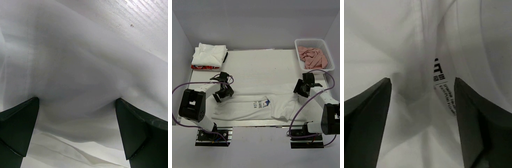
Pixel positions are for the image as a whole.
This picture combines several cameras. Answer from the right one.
The gripper tips — how far from the neck label at pixel <443, 83>? (in centimetres)
Answer: 3.5 cm
